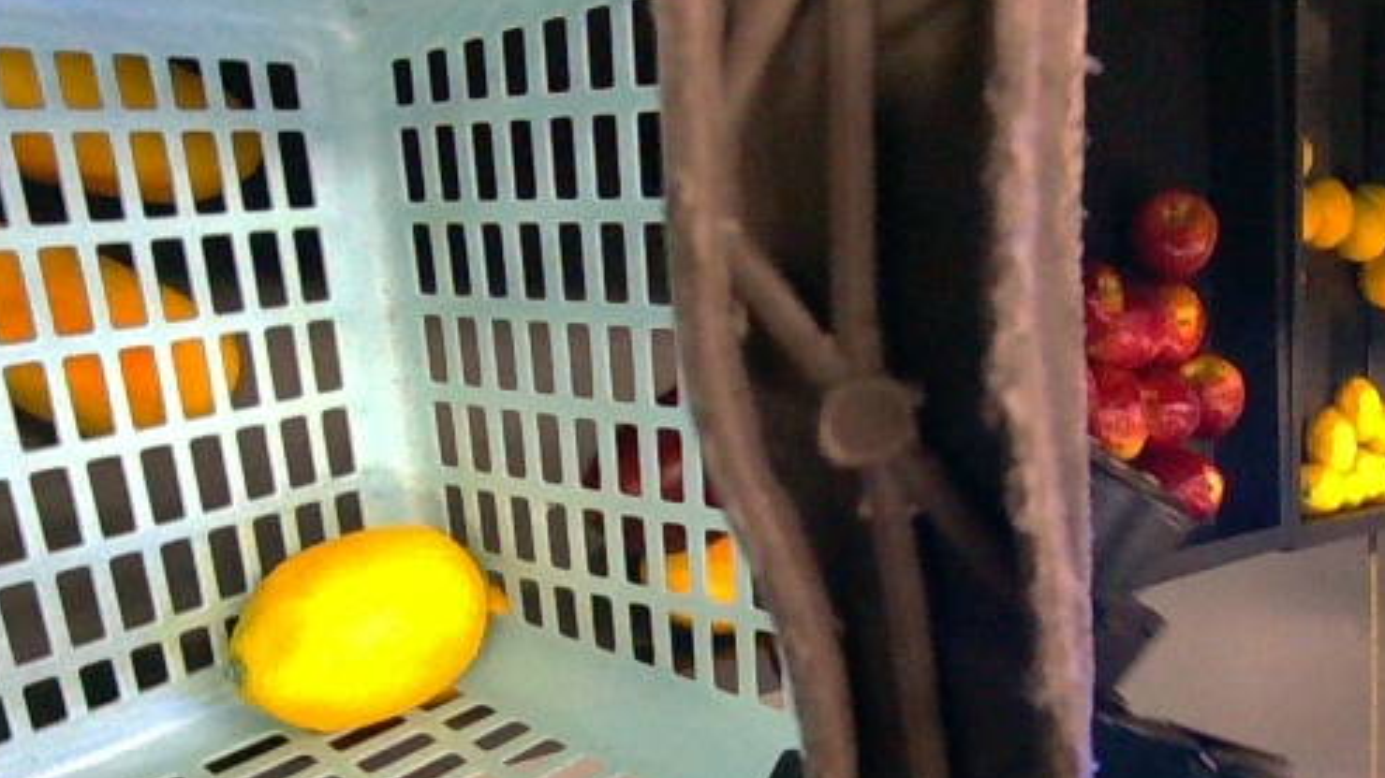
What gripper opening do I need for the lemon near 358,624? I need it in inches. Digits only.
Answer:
3.0
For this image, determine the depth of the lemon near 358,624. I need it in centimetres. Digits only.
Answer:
32.1
